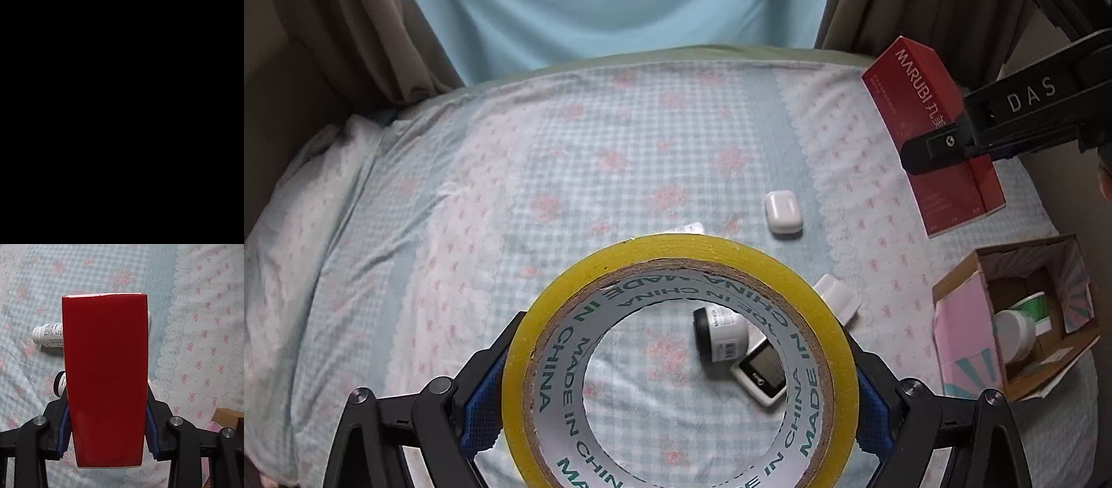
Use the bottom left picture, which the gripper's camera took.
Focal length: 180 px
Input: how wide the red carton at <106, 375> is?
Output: 0.040 m
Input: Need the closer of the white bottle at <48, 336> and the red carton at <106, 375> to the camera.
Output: The red carton
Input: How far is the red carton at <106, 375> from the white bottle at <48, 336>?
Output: 0.280 m
